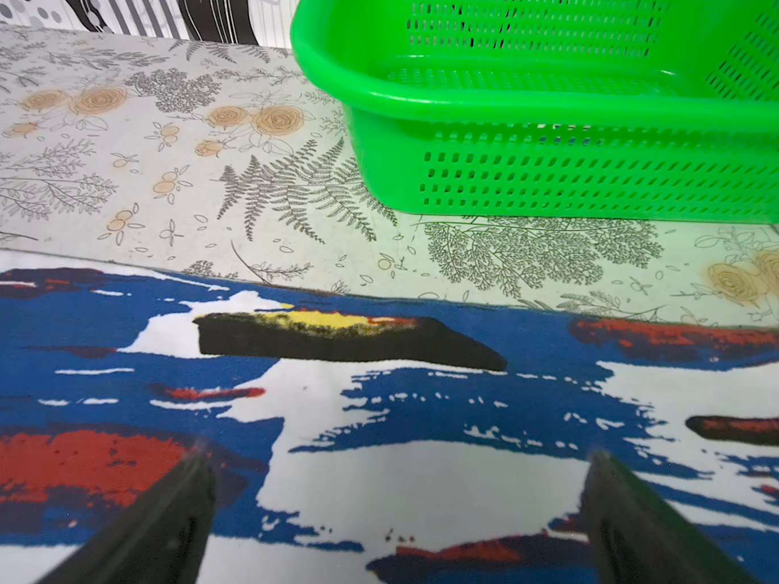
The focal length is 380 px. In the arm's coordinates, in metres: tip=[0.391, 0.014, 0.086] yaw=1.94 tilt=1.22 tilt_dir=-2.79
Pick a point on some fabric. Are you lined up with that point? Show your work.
Fabric: pixel (398, 454)
Spot straight below the gripper: (388, 530)
Gap right in the image ≈ 0.003 m
Gap up in the image ≈ 0.025 m
Image right, in the arm's axes = (cos(yaw), sin(yaw)) = (cos(1.94), sin(1.94)) = (-0.361, 0.933)
Image up, in the arm's axes = (-sin(yaw), cos(yaw)) = (-0.933, -0.361)
Move = gap right · image right + gap up · image up = 0.003 · (-0.361, 0.933) + 0.025 · (-0.933, -0.361) = (-0.024, -0.006) m
New position = tip + move = (0.391, 0.014) + (-0.024, -0.006) = (0.367, 0.008) m
Length of the move = √((-0.024)² + (-0.006)²) = 0.025 m
Lined up (within 0.02 m)? 0.025 ≥ 0.02, so no
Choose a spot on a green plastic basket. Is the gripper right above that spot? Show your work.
Green plastic basket: pixel (553, 73)
Spot straight below the gripper: (388, 530)
Gap right in the image ≈ 0.148 m
Gap up in the image ≈ 0.345 m
Image right, in the arm's axes = (cos(yaw), sin(yaw)) = (cos(1.94), sin(1.94)) = (-0.361, 0.933)
Image up, in the arm's axes = (-sin(yaw), cos(yaw)) = (-0.933, -0.361)
Move = gap right · image right + gap up · image up = 0.148 · (-0.361, 0.933) + 0.345 · (-0.933, -0.361) = (-0.375, 0.014) m
New position = tip + move = (0.391, 0.014) + (-0.375, 0.014) = (0.016, 0.028) m
Length of the move = √((-0.375)² + 0.014²) = 0.375 m
Lined up (within 0.02 m)? 0.375 ≥ 0.02, so no
